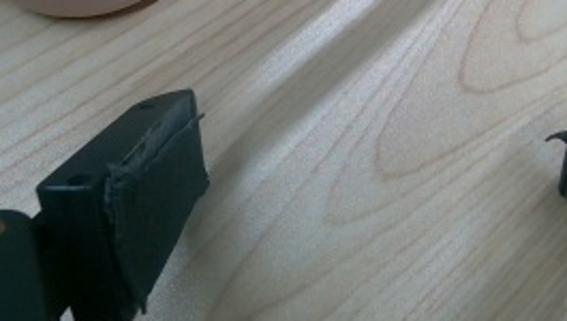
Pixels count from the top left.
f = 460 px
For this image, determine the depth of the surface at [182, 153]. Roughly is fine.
About 8 centimetres
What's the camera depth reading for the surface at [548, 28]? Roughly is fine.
About 11 centimetres
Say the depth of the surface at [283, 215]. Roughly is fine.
About 10 centimetres
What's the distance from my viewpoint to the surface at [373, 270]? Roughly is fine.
About 9 centimetres
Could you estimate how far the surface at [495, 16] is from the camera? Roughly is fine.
About 11 centimetres
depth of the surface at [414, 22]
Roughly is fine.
About 11 centimetres
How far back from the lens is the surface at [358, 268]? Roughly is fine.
About 9 centimetres
